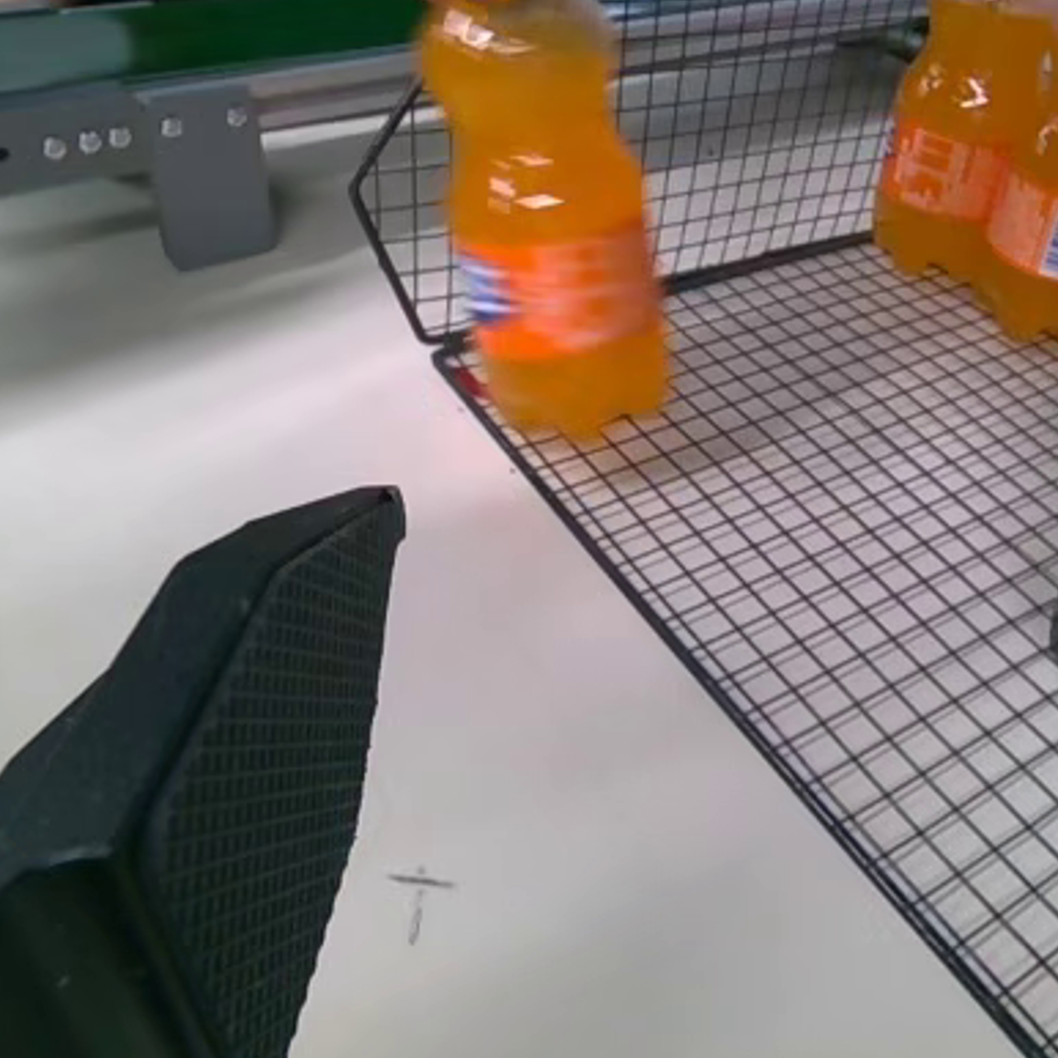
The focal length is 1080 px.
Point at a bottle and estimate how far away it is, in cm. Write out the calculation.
Location: (546, 242)
Opposite edges: (448, 226), (645, 193)
Span in pixels = √((645 - 448)² + (226 - 193)²) = 200 px
True span ≈ 5.7 cm
Distance from the camera = focal length × true span / span in pixels = 1080 × 5.7 / 200 = 30.8 cm
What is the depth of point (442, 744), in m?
0.264
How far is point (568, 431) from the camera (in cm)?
34.5
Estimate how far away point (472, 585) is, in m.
0.307
